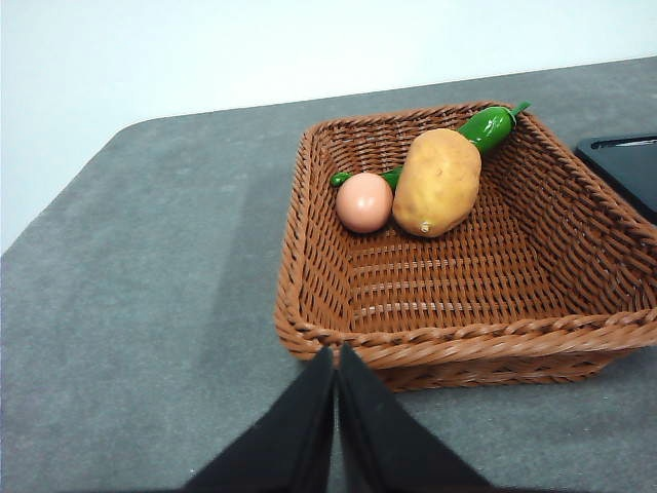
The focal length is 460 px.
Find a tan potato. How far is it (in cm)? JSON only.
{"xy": [438, 180], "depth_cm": 31.0}
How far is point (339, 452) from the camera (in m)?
0.224
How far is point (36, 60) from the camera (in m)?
0.641
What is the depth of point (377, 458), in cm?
7.3
